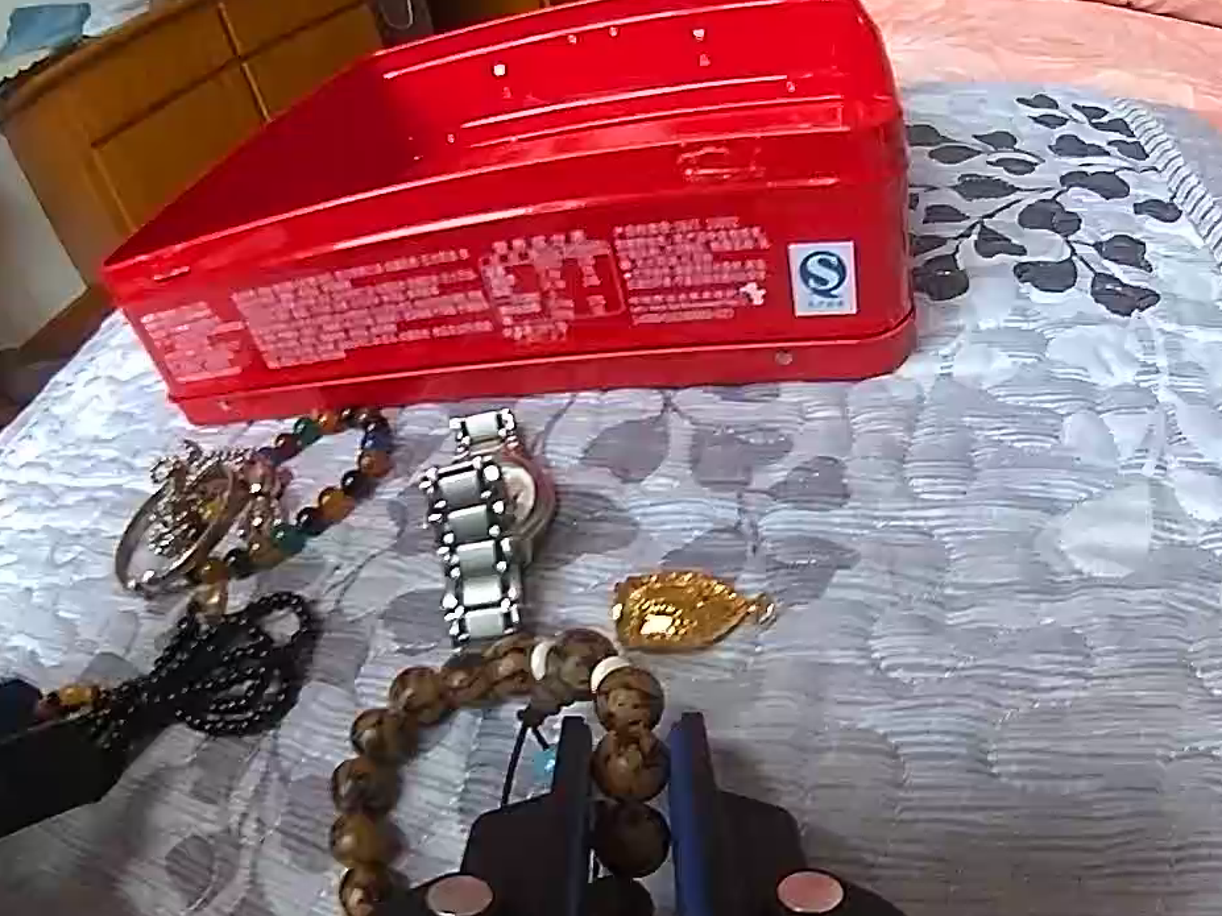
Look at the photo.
Input: To start with the rightmost of the two items in the image, which should the arm pick up, the gold pendant or the wristwatch?
Output: the gold pendant
Input: Seen from in front of a backlit sign showing this photo, does the wristwatch appear to the right or left of the gold pendant?
Output: left
